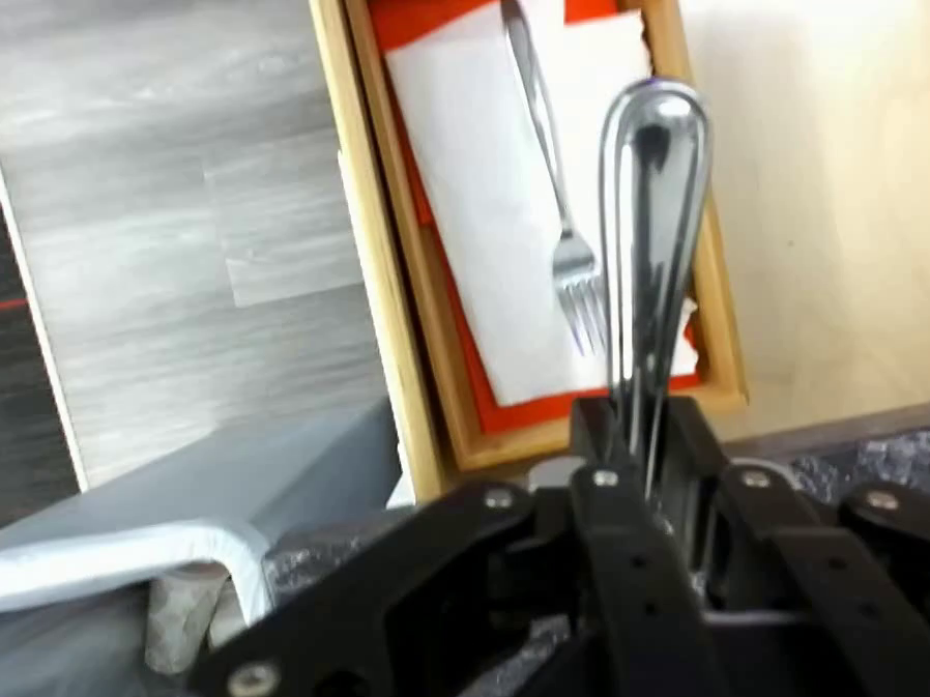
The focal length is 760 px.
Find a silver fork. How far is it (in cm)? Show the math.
Pixel: (577, 272)
Edge pixels: (534, 50), (591, 352)
Apparent size = √((591 - 534)² + (352 - 50)²) = 307 px
Real size ≈ 16.3 cm
Distance = focal length × real size / apparent size = 760 × 16.3 / 307 = 40.4 cm
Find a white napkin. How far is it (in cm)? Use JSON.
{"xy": [453, 70], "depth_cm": 40.0}
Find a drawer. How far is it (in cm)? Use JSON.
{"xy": [453, 452], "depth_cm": 39.2}
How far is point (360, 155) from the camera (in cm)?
36.1
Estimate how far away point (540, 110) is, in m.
0.403
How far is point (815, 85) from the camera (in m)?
0.425
